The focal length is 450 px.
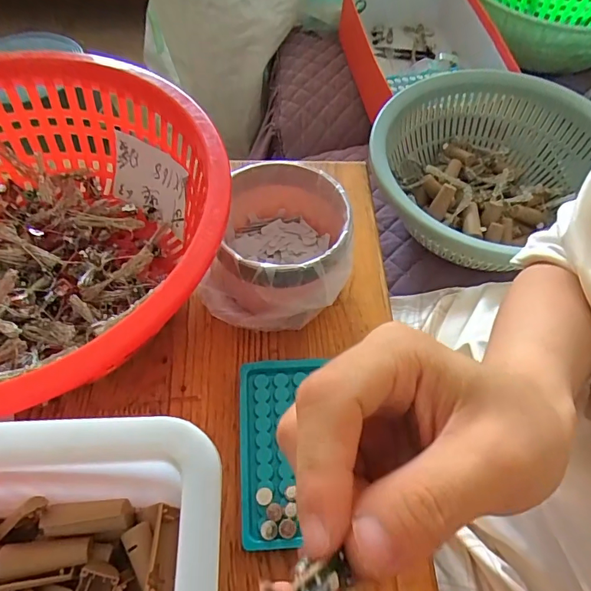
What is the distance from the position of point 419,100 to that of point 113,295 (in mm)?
424

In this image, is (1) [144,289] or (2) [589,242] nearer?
(2) [589,242]

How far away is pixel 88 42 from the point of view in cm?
170.9

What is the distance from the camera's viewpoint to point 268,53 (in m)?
0.784

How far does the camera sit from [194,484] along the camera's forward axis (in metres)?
0.222

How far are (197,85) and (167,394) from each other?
2.005 ft

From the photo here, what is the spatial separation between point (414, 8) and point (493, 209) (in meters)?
0.420

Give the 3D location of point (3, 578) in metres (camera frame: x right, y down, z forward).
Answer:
(-0.164, 0.159, 0.256)

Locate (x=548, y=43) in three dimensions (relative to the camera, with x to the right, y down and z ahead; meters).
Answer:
(0.381, -0.381, 0.685)

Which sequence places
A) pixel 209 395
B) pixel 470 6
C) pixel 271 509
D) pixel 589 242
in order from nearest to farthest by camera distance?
pixel 589 242, pixel 271 509, pixel 209 395, pixel 470 6

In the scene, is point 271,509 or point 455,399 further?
point 271,509

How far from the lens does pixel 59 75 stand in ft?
1.323

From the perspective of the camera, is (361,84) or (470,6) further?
(361,84)

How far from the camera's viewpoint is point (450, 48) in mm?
769

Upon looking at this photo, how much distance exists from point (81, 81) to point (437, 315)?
391 millimetres

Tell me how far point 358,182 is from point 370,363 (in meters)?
0.402

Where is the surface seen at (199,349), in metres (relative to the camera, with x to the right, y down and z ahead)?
(-0.082, 0.046, 0.386)

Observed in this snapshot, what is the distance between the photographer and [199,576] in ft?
0.667

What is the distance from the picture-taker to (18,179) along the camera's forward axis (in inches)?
17.58

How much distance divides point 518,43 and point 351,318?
601mm

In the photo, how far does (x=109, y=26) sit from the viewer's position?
1611 millimetres

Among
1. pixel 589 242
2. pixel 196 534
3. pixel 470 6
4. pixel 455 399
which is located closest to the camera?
pixel 455 399

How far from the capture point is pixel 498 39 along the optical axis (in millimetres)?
747
